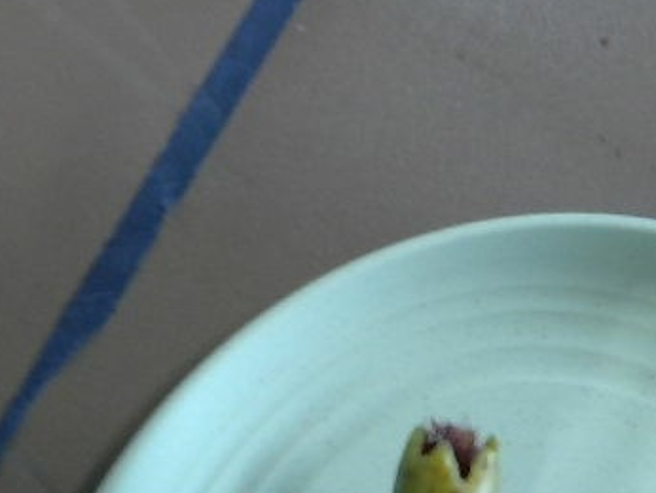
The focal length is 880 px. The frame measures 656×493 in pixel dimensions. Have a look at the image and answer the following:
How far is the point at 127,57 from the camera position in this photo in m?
0.21

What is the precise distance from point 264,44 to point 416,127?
1.68 inches

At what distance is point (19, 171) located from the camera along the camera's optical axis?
0.21 meters

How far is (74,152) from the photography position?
208 mm

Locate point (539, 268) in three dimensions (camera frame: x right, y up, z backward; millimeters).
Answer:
(49, -5, -203)

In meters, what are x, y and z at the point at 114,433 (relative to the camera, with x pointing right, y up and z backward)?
(-0.050, -0.044, -0.207)

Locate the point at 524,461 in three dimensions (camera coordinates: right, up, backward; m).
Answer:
(0.047, -0.052, -0.212)

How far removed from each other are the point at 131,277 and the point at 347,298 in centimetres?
5.4

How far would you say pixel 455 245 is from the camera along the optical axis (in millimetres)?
193

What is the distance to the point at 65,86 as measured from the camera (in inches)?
8.18

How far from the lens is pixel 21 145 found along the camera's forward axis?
206 mm

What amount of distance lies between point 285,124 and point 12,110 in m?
0.07

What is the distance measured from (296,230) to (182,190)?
0.095ft

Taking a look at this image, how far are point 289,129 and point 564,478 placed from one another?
0.11m

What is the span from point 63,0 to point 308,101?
6.3 centimetres

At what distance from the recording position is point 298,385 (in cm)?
19.7

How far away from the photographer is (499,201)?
219 millimetres

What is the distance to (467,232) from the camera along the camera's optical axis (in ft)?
0.63
